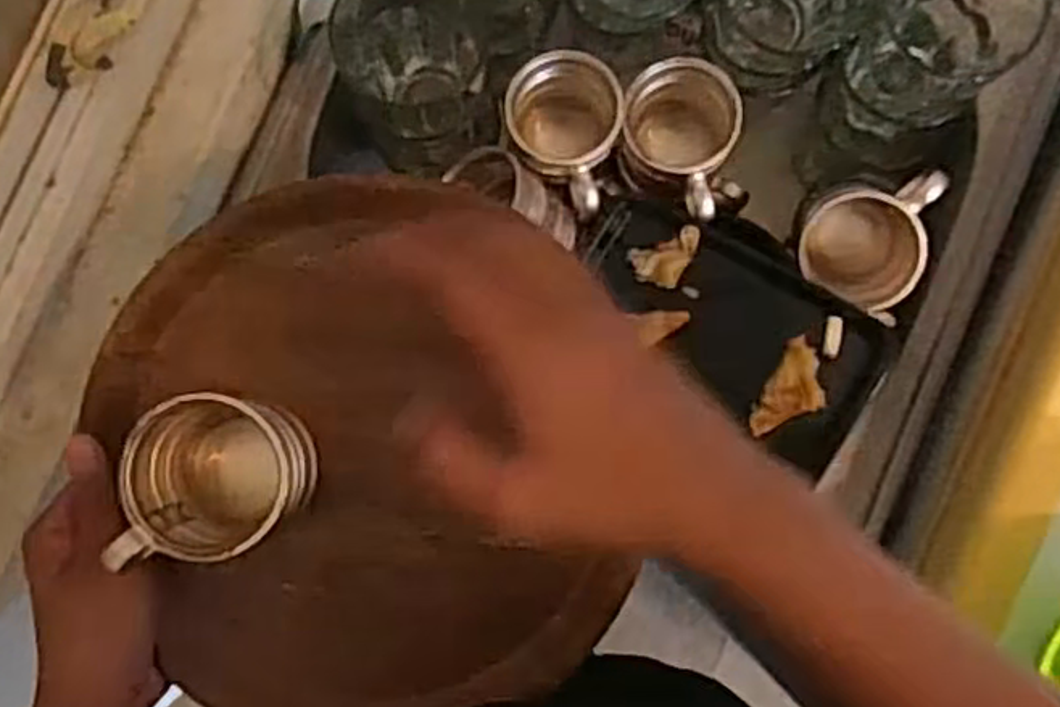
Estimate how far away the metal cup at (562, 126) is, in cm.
72.2
